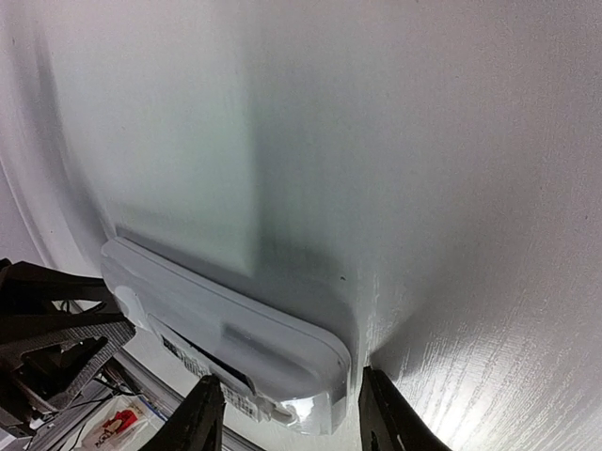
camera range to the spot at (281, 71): 6.0 cm
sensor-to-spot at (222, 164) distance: 8.3 cm
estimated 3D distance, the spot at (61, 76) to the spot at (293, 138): 13.2 cm
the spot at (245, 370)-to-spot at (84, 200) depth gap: 7.5 cm
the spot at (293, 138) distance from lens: 6.7 cm
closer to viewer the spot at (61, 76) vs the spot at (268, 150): The spot at (268, 150)
